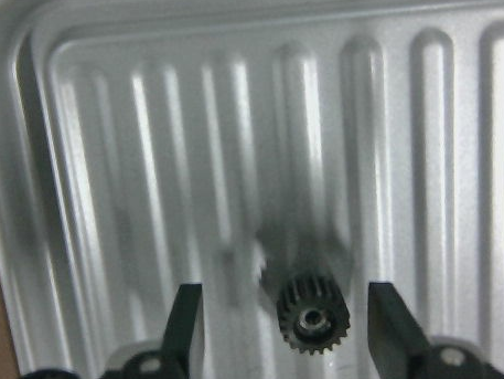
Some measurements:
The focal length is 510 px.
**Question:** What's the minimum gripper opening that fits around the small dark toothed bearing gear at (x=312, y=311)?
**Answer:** 2.1 cm.

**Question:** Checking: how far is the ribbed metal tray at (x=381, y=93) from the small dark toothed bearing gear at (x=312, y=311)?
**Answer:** 6.9 cm.

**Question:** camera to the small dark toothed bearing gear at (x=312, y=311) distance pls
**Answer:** 15.7 cm.

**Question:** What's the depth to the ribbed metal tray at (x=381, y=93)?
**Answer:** 15.3 cm.

